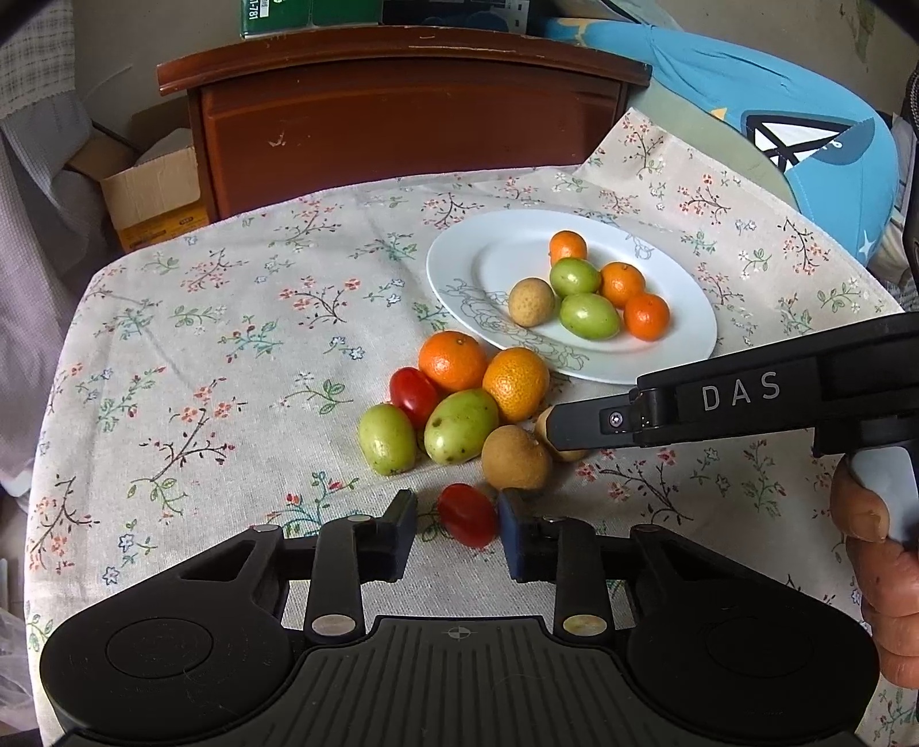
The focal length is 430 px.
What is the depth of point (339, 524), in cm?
10.1
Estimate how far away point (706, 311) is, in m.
0.267
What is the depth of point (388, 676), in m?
0.048
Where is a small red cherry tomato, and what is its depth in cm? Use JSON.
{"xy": [468, 515], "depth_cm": 15.6}
